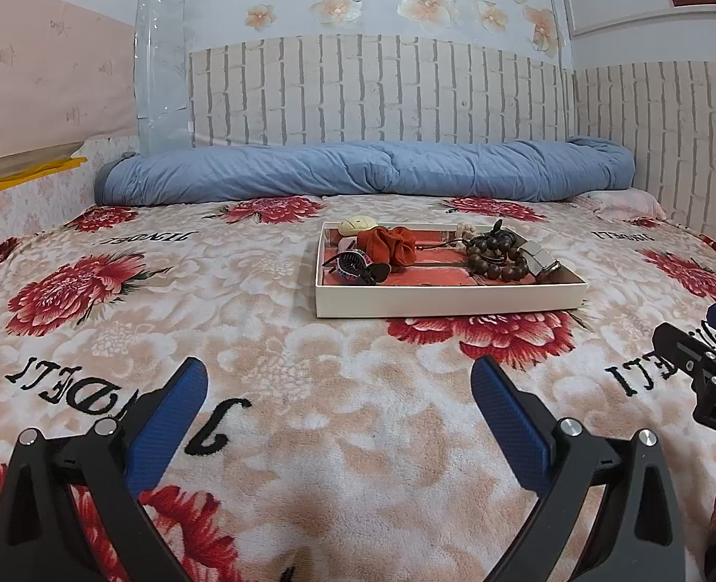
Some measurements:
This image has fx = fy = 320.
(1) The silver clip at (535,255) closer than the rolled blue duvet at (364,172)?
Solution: Yes
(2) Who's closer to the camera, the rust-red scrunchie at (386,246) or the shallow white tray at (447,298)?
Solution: The nearer one is the shallow white tray.
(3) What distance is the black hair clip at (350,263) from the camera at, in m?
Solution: Depth: 0.370 m.
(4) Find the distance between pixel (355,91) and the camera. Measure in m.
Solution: Somewhere near 1.121 m.
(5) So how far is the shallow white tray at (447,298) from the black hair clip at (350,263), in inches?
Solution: Around 4.7 in.
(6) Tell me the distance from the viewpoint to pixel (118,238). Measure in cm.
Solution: 57.0 cm or so.
